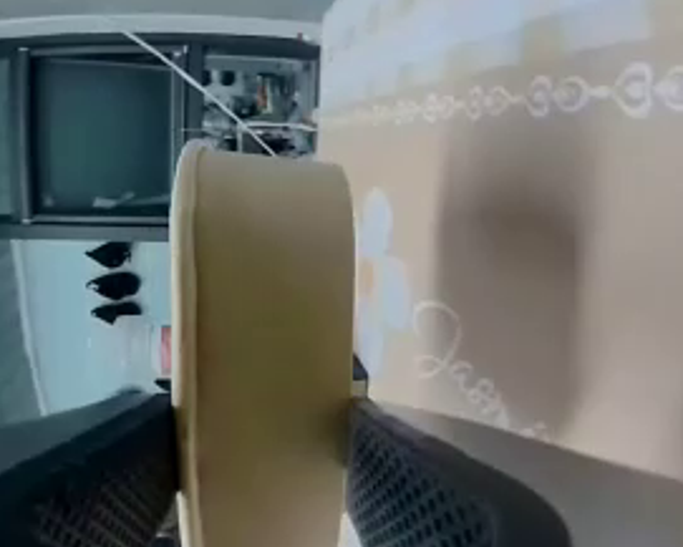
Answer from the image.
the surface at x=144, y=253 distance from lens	2.27 metres
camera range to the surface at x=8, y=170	1.93 metres
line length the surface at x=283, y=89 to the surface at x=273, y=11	0.88 metres
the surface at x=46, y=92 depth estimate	1.77 metres
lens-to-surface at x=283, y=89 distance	2.39 metres
